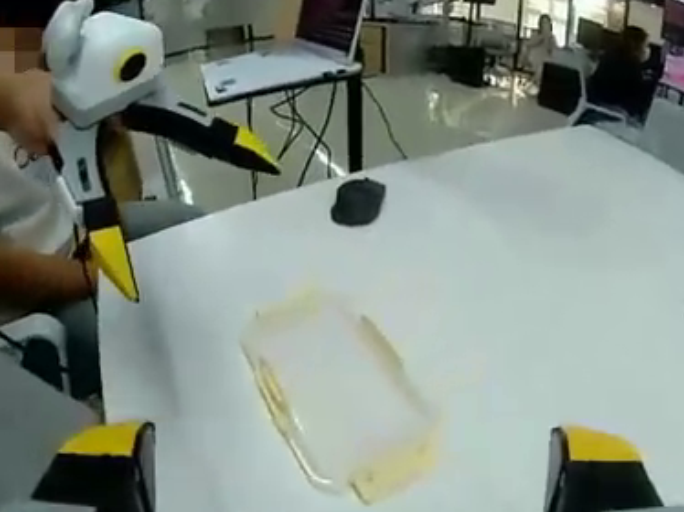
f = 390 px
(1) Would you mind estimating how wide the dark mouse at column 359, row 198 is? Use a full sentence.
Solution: The width across the dark mouse at column 359, row 198 works out to 65 mm.
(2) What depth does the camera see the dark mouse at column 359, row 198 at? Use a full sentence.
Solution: The dark mouse at column 359, row 198 appears at a camera distance of 494 mm.
